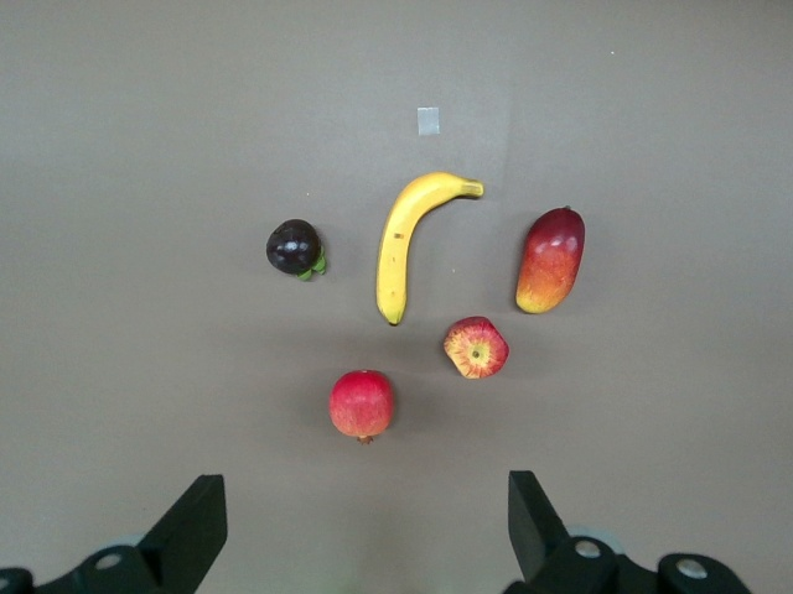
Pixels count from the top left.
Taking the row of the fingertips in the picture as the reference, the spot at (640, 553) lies below it.
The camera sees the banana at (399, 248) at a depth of 21.1 in.
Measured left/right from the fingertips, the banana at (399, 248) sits 0.3 in to the right.
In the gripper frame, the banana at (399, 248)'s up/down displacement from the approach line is 3.5 in up.
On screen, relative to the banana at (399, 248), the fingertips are lower.
